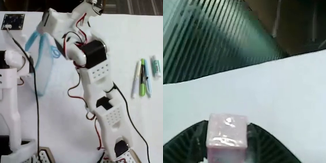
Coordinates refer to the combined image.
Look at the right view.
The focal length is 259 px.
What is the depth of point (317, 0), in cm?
184.0
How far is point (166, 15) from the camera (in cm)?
98.5
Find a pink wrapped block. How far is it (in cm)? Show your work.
Pixel: (227, 157)
Edges: (206, 155), (245, 155)
Size in the image = 245 - 206 = 39 px
Actual size: about 1.9 cm
Distance from the camera = focal length * actual size / size in the image = 259 * 1.9 / 39 = 12.6 cm
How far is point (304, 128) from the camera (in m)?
0.407
